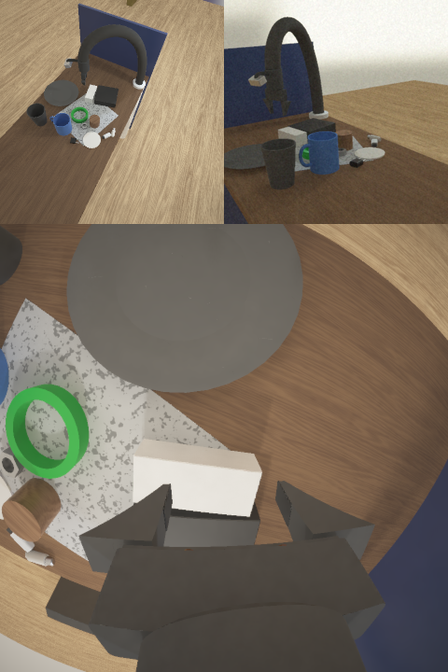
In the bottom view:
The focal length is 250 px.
the roll of tape seen at [71, 419] separation from fingertips:
164 mm.
TCP line-up move for the plug seen at [39, 558]:
Left: 265 mm / down: 192 mm.
the box seen at [197, 476] left-right relation to gripper:
Left.
